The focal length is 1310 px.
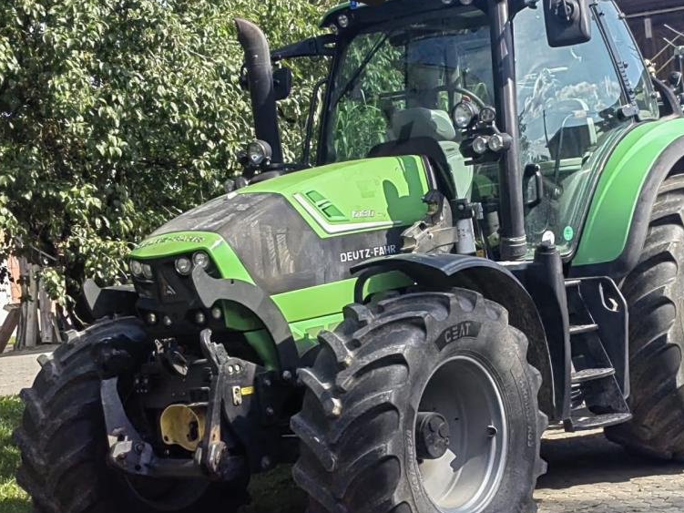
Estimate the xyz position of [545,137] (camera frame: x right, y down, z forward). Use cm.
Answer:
(112, -66, 718)

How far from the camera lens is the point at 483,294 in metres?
6.33

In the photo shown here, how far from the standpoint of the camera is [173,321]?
604 cm

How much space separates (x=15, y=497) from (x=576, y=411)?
3.96 m

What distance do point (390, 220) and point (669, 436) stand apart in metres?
1.98

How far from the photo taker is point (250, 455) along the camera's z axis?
19.1 ft

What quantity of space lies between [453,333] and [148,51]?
10.1 feet

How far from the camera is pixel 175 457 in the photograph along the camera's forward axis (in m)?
6.17

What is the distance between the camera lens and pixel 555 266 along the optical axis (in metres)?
6.51

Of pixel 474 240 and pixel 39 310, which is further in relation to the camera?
pixel 39 310

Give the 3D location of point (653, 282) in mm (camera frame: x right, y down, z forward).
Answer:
(1671, 135, 6953)

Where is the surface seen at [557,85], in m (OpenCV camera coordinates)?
(1.20, -0.95, 7.28)

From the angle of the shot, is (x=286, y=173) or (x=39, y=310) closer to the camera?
(x=286, y=173)

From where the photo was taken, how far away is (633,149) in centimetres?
727

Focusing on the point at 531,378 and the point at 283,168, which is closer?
the point at 531,378

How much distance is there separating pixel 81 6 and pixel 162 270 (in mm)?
1956

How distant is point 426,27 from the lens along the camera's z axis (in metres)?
7.20

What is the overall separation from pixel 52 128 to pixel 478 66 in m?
2.52

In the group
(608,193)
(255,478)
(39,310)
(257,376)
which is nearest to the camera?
(257,376)

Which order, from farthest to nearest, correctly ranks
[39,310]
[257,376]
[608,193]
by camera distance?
[39,310] → [608,193] → [257,376]

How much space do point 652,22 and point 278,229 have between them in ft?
57.3

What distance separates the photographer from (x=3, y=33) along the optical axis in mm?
7266

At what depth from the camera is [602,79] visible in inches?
300
